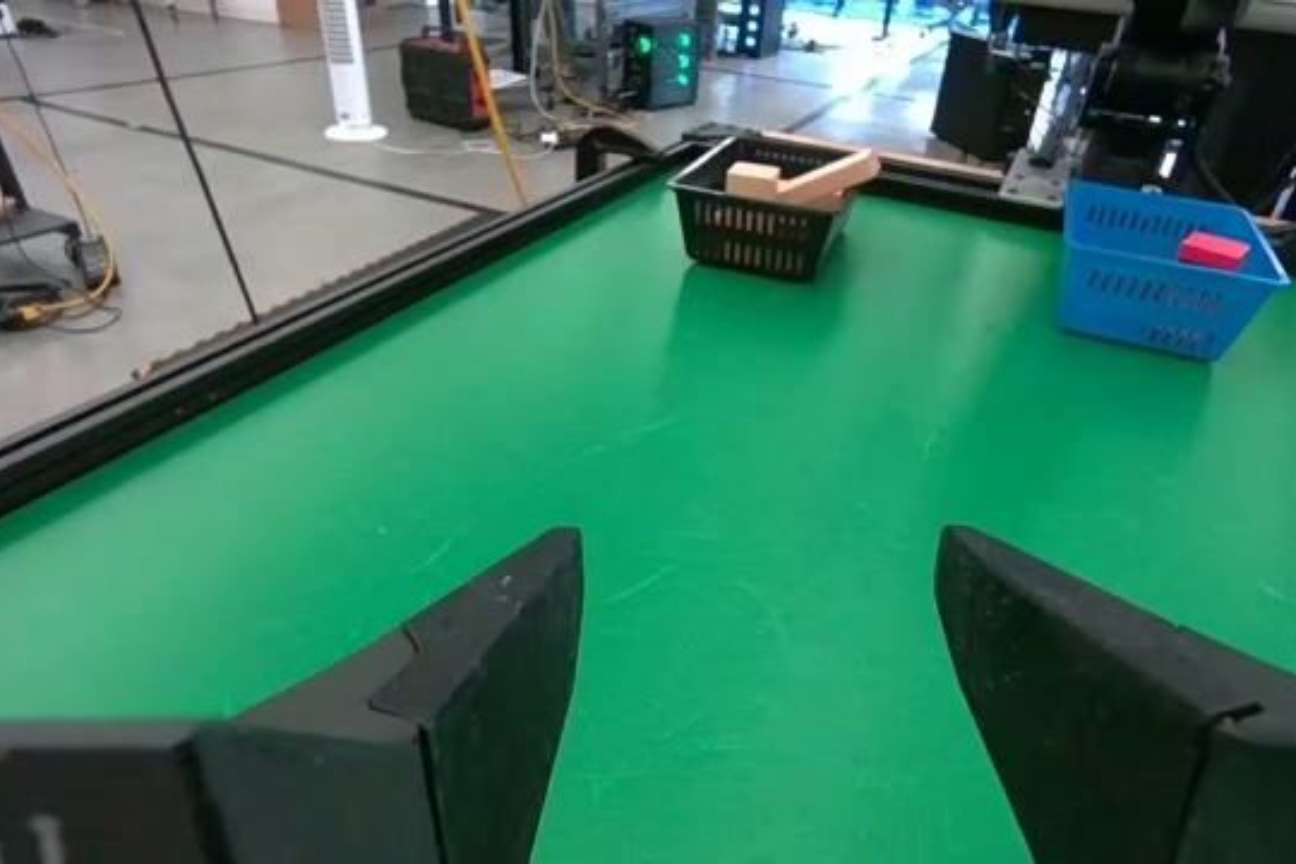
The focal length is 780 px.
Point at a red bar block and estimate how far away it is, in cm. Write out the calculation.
Location: (1210, 250)
Edges: (1182, 245), (1243, 257)
Apparent size = √((1243 - 1182)² + (257 - 245)²) = 62 px
Real size ≈ 3.3 cm
Distance = focal length · real size / apparent size = 780 · 3.3 / 62 = 41.5 cm
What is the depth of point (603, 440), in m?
0.353
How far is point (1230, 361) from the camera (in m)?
0.459
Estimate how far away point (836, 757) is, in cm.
22.5
